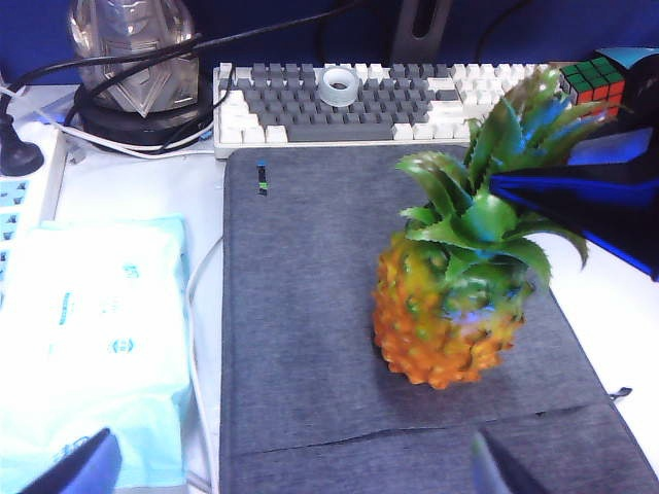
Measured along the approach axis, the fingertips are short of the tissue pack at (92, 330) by 6.8 in.
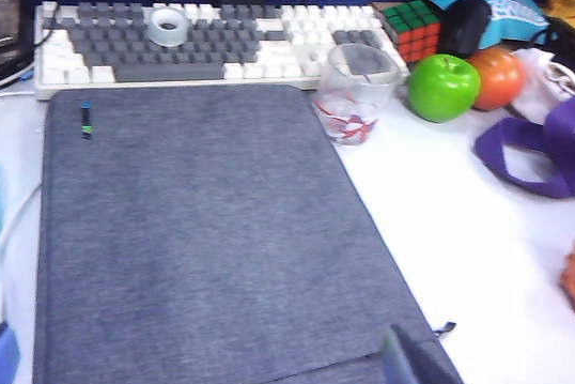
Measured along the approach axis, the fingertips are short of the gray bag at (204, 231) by 9.4 in.
